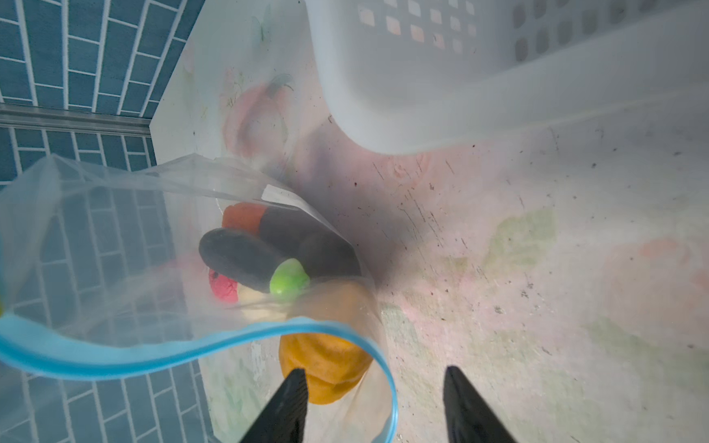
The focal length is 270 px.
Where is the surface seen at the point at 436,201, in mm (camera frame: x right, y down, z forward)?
(59, -13, 192)

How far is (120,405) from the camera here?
1.992ft

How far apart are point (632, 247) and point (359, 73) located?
5.77 inches

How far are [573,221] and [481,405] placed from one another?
0.115 m

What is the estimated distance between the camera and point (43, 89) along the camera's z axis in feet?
1.812

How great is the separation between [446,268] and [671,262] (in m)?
0.110

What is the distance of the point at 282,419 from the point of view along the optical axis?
2.82 inches

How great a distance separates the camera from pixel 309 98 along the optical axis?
0.272m

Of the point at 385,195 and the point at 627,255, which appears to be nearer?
the point at 627,255

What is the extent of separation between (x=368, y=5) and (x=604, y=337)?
185mm

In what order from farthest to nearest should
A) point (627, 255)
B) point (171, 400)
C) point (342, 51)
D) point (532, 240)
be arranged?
point (171, 400), point (532, 240), point (627, 255), point (342, 51)

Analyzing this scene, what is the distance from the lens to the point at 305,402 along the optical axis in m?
0.092

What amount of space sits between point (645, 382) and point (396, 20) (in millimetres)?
197

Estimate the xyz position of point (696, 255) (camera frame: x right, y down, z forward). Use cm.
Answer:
(14.8, 1.3, 10.9)

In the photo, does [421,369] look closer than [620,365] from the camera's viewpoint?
No

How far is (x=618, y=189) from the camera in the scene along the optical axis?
124 mm

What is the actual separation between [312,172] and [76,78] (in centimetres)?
57.0

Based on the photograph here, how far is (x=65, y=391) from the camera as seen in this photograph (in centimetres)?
56.2

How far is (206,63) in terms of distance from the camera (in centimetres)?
42.5

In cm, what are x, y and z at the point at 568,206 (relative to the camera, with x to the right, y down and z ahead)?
(11.4, -0.7, 13.9)

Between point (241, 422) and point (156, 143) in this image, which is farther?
point (156, 143)

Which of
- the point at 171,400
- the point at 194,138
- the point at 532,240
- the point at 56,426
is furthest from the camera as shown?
the point at 171,400

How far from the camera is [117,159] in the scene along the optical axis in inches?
26.97
